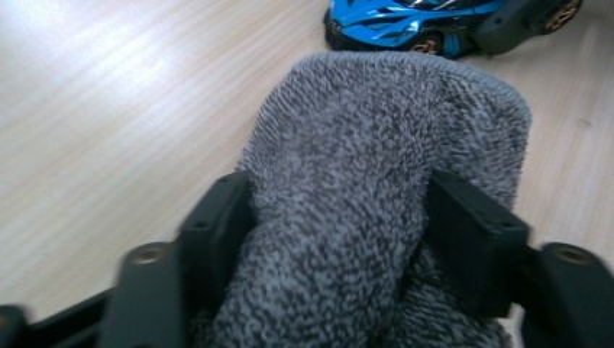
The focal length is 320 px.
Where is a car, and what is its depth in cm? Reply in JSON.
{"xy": [451, 28], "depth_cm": 15.0}
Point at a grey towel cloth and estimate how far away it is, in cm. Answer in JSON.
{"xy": [374, 118], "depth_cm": 9.1}
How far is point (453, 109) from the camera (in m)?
0.093
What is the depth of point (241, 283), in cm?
7.3
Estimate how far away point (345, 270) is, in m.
0.071
